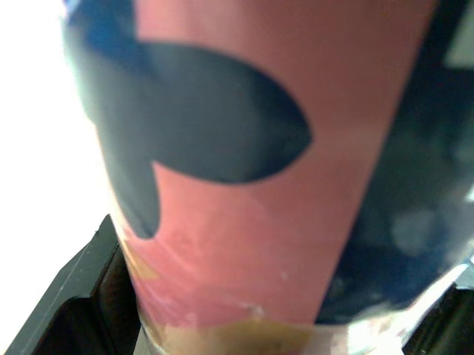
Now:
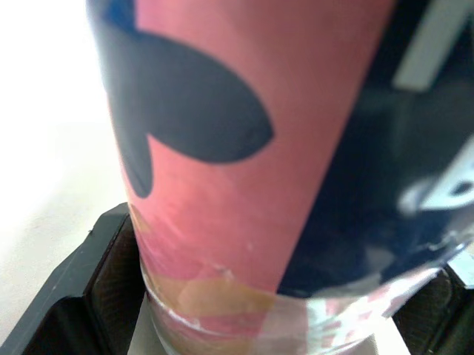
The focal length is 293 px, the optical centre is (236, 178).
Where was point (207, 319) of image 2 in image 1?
out of view
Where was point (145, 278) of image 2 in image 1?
on the gripper
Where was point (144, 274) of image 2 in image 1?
on the gripper
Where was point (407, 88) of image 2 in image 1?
moved
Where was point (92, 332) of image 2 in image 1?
on the gripper
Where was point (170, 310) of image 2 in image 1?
out of view
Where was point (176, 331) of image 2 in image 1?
out of view
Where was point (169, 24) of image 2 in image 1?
moved
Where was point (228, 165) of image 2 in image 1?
moved
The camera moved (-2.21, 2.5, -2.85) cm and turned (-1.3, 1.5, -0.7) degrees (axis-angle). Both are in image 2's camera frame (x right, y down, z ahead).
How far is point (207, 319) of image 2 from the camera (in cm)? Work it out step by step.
Same point in image 1: out of view, so can't triangulate
Depth by eye: about 5.8 cm
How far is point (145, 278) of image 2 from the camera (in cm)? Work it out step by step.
Same point in image 1: it moves with the camera, so can't triangulate
Depth by eye: about 6.7 cm
